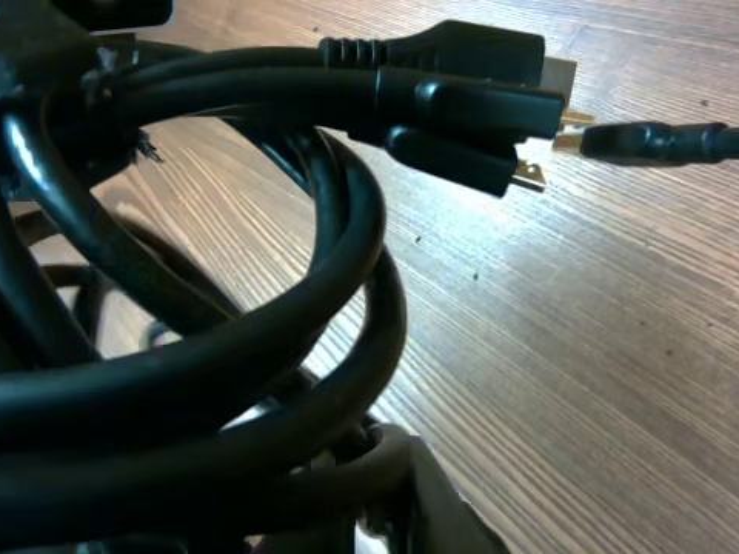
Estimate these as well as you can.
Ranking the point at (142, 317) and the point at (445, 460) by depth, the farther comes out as the point at (142, 317).
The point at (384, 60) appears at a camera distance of 85 mm.
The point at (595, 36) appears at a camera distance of 293 mm.
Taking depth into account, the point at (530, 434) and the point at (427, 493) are 235 mm apart.
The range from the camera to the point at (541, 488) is 273 mm.
